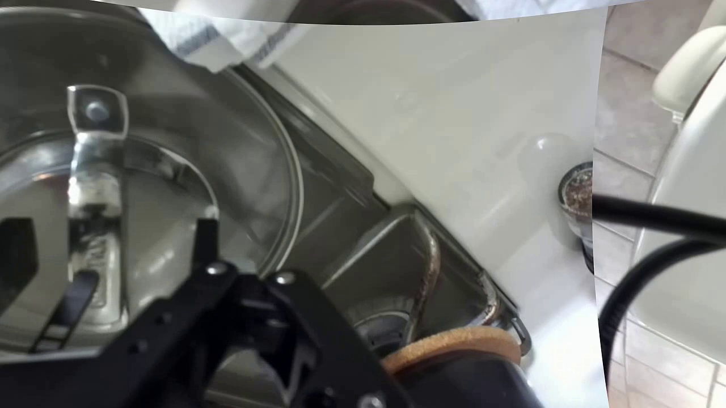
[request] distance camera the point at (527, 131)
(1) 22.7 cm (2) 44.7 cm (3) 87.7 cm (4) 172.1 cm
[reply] 1
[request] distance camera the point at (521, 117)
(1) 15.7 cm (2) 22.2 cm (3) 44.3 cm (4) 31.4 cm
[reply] 2
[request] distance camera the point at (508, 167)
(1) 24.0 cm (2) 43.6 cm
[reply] 1
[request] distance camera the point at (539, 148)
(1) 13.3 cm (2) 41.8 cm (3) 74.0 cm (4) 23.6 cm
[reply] 4
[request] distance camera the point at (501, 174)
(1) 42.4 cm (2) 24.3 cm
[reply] 2
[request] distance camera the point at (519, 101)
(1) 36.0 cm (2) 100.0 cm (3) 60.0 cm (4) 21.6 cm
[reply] 4
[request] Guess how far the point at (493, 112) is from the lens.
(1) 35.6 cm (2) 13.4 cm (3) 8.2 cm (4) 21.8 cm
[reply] 4
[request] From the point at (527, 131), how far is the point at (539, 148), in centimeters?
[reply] 1.5 cm
